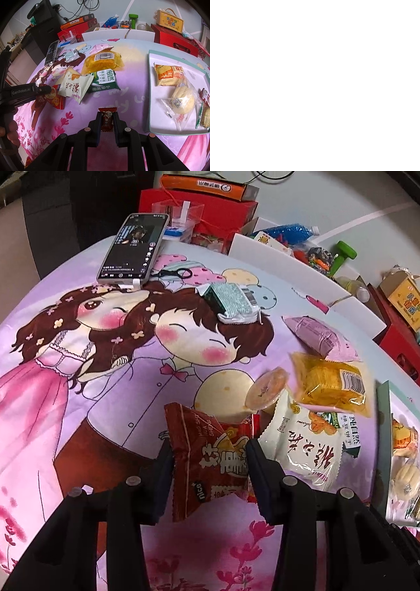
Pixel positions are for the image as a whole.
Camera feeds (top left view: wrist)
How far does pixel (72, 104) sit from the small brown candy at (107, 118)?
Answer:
Close to 10.4 centimeters.
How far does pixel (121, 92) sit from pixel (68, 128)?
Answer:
Close to 13.9 centimeters.
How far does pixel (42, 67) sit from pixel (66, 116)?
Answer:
Close to 35.8 centimeters.
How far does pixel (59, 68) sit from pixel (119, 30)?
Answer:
Close to 33.3 centimeters.
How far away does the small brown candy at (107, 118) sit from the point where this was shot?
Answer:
About 11.3 centimeters from the camera.
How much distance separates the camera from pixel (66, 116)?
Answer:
Depth: 16.3 centimeters.
